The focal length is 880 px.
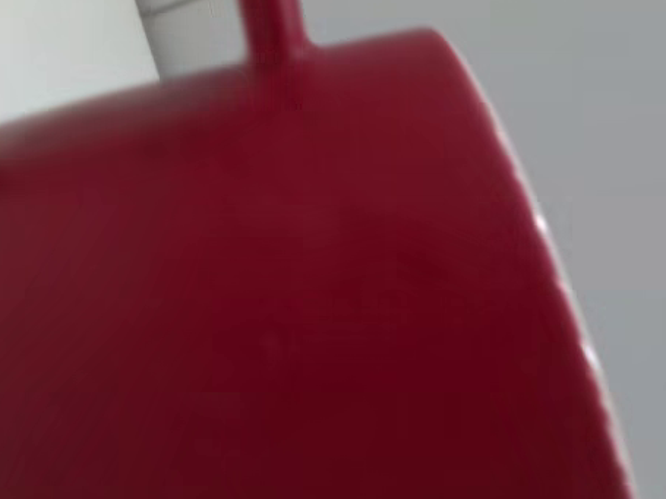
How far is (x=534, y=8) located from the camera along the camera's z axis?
420mm

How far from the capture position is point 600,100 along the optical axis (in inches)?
16.72

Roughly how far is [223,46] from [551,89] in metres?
0.16

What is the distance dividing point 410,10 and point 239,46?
0.08 metres

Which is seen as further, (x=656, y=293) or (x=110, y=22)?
(x=656, y=293)

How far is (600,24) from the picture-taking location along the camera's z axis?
1.374 feet

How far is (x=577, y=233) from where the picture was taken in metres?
0.43

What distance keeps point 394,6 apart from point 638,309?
0.18 m

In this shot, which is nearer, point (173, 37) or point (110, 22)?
point (110, 22)

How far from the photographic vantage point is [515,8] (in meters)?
0.42

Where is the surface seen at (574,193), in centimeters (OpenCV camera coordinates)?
(11.5, -2.7, 43.1)

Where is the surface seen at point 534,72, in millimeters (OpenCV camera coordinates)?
(95, -83, 425)

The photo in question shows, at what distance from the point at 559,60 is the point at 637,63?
35 mm

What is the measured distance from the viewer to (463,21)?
0.42m

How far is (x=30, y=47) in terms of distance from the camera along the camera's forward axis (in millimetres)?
297

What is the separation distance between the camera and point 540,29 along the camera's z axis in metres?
0.42

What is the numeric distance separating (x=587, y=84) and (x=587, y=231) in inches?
2.74

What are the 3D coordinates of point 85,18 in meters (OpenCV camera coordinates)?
(-0.099, -0.093, 0.356)

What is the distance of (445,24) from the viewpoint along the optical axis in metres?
0.42

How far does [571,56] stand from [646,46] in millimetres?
33
